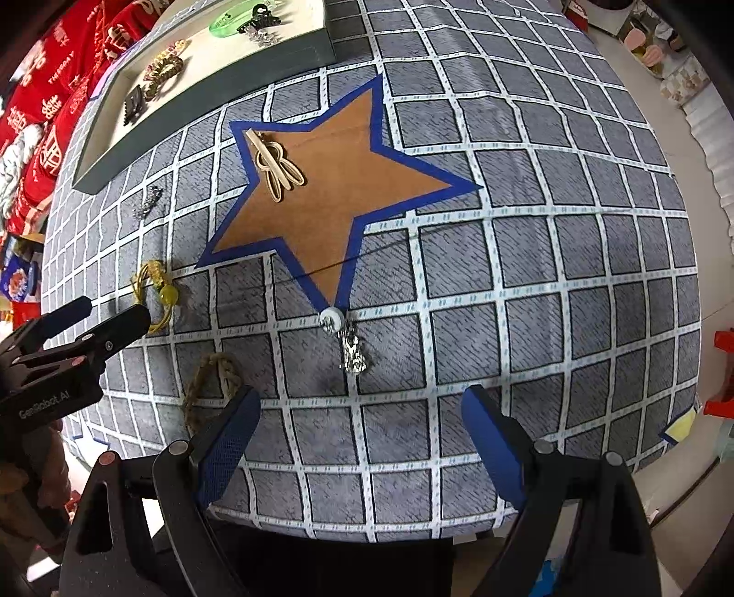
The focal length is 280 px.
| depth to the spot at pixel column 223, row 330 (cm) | 15.2 |
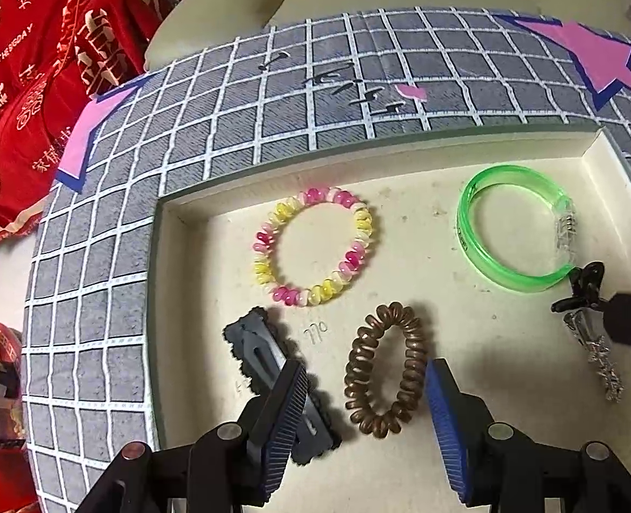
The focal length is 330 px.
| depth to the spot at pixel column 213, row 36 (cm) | 46.9 |
